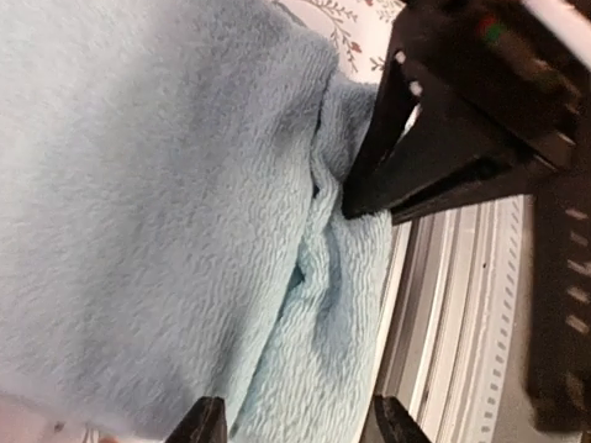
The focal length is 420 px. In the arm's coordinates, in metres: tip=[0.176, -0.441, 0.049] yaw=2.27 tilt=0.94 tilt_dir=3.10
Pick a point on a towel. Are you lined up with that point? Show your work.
Towel: pixel (132, 137)
Spot straight below the gripper: (210, 384)
Gap right in the image ≈ -0.027 m
Gap up in the image ≈ 0.078 m
Image right, in the arm's axes = (cos(yaw), sin(yaw)) = (cos(2.27), sin(2.27)) = (-0.644, 0.765)
Image up, in the arm's axes = (-sin(yaw), cos(yaw)) = (-0.765, -0.644)
Move = gap right × image right + gap up × image up = -0.027 × (-0.644, 0.765) + 0.078 × (-0.765, -0.644) = (-0.042, -0.071) m
New position = tip + move = (0.176, -0.441) + (-0.042, -0.071) = (0.134, -0.512) m
Length of the move = √((-0.042)² + (-0.071)²) = 0.082 m
Lined up (within 0.02 m)? 0.082 ≥ 0.02, so no
